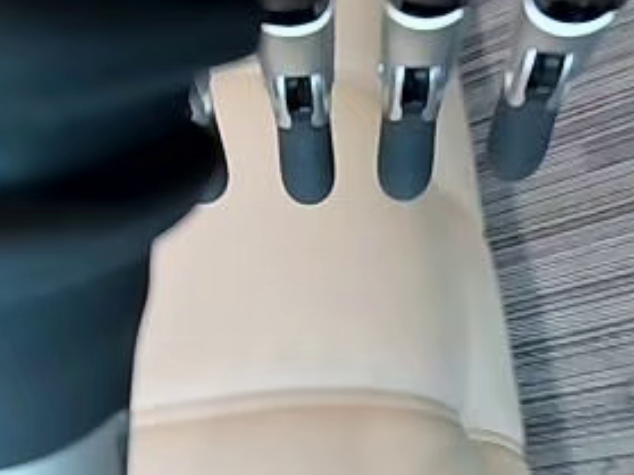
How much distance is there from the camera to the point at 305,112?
0.163 meters

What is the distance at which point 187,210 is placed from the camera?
0.212 feet

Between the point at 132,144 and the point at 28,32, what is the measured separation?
0.013 meters

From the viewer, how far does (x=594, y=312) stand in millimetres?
654

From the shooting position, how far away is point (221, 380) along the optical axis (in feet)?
1.038

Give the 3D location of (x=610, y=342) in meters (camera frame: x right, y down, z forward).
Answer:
(0.256, 0.094, 0.642)

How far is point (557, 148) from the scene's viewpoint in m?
0.721

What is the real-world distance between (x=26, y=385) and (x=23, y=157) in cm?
2.0

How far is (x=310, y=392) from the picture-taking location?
31.5cm

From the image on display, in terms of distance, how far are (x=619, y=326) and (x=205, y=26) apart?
651 mm

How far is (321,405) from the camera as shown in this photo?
0.314 meters

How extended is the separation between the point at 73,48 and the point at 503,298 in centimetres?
67.3

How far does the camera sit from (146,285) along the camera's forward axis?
69 mm

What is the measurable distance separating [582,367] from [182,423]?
0.445m

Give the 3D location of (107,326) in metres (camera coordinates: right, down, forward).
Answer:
(-0.019, 0.008, 0.062)

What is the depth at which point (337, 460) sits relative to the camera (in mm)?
303

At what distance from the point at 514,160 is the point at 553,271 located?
53.2 centimetres

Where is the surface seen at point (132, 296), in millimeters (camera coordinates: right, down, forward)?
(-17, 5, 65)
